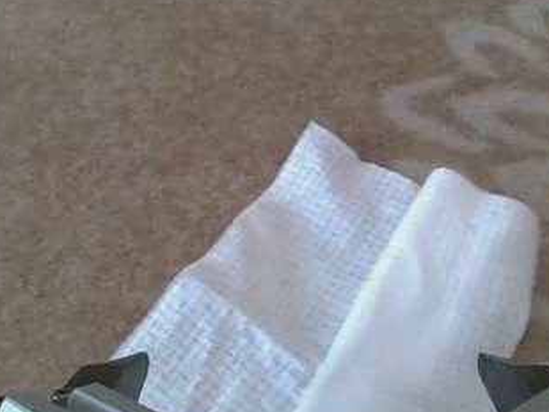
At what distance from the camera does the spot at pixel x=510, y=2 appear, in mm? Somewhere near 367 mm.
What's the distance from my viewpoint to the spot at pixel x=233, y=34, in mm? Roughly 363 mm from the viewpoint.
What depth would a depth sensor at the camera report for the napkin @ x=342, y=290, in mm? About 265 mm from the camera.
Is the spot at pixel x=389, y=45 located more distant from the camera compared to the spot at pixel x=361, y=245? (yes/no) yes
